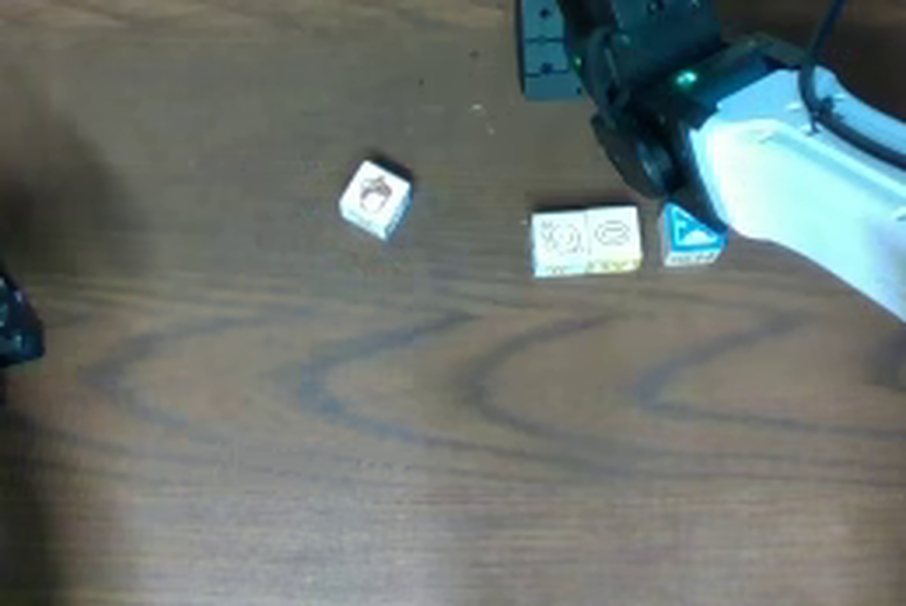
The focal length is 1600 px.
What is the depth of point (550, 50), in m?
0.853
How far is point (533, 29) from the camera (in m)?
0.848
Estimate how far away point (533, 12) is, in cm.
84.5
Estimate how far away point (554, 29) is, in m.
0.849
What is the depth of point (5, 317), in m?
0.709
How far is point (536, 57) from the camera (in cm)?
85.3
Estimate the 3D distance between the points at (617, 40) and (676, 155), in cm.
6.4
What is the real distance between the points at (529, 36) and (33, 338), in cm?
30.0
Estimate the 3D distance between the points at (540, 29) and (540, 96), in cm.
3.7
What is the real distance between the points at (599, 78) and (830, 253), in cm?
18.7
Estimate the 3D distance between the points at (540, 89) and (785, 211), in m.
0.251
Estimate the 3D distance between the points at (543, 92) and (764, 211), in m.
0.234
